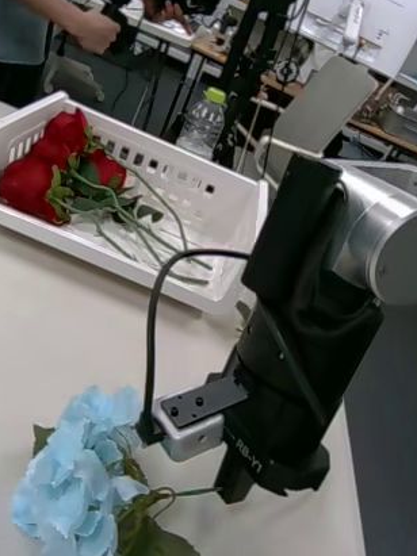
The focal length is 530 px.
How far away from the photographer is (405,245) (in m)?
0.310

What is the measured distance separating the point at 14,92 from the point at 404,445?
1715 millimetres

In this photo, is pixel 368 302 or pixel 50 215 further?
pixel 50 215

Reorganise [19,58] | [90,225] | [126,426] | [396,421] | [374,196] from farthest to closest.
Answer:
[396,421] > [19,58] > [90,225] > [126,426] > [374,196]

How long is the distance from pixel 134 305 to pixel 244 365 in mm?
291

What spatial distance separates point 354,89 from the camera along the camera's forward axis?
1832 millimetres

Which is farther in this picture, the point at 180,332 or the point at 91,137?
the point at 91,137

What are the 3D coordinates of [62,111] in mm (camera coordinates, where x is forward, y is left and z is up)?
(800, 223, 257)

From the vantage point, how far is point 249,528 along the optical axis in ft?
1.519

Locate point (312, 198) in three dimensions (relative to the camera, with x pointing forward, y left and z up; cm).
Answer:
(33.1, -6.4, 5.0)

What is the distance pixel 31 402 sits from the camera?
1.565ft

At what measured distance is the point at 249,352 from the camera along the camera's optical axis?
1.251 ft

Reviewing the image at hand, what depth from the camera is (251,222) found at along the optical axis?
0.750 meters

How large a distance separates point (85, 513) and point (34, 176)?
461mm

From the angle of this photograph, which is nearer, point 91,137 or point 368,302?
point 368,302

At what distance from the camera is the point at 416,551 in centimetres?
155.7

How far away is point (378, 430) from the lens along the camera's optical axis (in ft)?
6.327

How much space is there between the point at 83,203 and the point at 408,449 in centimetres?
163.2

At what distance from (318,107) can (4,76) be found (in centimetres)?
112.2

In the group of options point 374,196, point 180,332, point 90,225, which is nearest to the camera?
point 374,196

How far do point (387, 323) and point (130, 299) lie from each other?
2.199 metres

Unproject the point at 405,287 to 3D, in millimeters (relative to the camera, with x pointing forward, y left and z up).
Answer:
(326, -119, -6)

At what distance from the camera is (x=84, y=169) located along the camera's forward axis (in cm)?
75.8
